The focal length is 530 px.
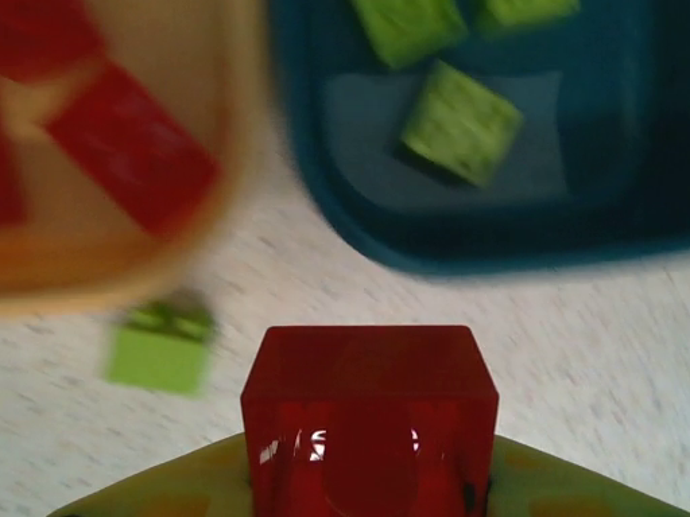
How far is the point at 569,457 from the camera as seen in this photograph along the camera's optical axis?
0.231 m

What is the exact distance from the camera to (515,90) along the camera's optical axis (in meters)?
0.209

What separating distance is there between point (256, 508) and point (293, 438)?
10 millimetres

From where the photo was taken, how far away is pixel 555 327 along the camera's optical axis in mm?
224

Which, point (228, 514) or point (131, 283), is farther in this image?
point (131, 283)

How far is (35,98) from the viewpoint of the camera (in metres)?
0.185

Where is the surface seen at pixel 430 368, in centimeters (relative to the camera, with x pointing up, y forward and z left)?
(-1.4, 6.8, -1.1)

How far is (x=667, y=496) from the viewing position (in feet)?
0.787

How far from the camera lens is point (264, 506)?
0.065 meters

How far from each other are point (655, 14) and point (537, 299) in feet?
0.410

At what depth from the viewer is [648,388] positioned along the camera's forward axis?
0.233 metres

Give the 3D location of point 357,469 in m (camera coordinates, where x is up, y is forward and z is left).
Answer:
(-0.026, 0.063, -0.002)

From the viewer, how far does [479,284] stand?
21.8cm

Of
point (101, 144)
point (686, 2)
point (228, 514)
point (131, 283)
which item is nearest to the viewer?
point (228, 514)

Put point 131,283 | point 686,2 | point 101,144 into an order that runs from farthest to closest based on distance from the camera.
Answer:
point 686,2 → point 101,144 → point 131,283

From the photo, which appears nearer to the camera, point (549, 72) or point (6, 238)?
point (6, 238)

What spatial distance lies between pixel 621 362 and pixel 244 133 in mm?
190

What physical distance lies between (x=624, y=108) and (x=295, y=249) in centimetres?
14.8

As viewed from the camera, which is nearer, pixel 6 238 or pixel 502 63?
pixel 6 238

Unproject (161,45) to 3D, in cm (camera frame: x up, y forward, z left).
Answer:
(7.6, 19.0, 6.5)

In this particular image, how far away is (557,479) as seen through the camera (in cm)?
7.0

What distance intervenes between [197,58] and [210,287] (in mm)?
84

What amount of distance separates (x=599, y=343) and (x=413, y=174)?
0.373 ft
